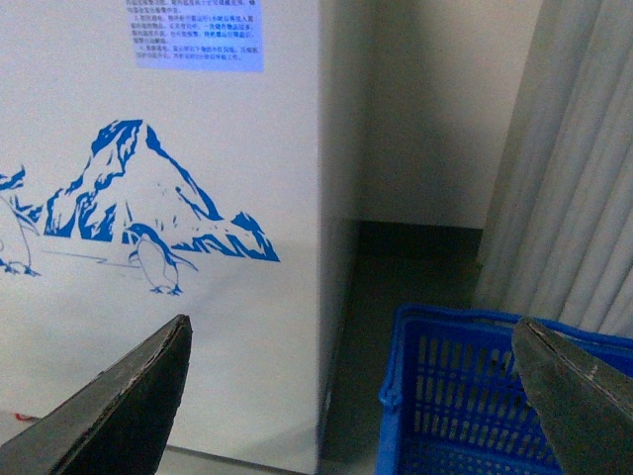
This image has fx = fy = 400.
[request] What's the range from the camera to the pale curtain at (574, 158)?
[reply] 21.9 in
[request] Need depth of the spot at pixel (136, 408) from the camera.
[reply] 3.0 in
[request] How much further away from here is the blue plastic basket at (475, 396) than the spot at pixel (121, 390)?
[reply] 19.5 in
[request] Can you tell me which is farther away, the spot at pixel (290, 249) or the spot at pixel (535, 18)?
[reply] The spot at pixel (535, 18)
